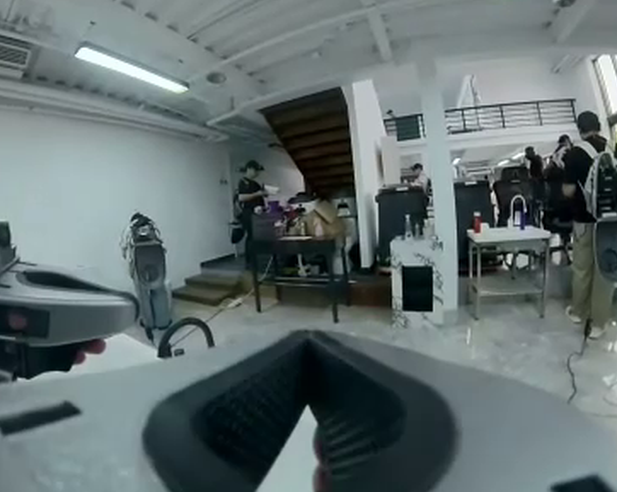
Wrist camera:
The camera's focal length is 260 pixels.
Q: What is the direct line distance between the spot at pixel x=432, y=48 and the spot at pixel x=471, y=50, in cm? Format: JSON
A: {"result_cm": 43.5}
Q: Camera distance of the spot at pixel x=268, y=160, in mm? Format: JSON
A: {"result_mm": 5291}
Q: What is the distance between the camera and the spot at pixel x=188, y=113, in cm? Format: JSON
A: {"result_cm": 354.2}
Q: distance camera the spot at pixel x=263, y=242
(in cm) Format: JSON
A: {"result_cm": 290.4}
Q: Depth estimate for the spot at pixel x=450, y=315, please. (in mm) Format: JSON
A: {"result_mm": 2444}
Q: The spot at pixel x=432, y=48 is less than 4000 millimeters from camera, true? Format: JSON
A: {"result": true}
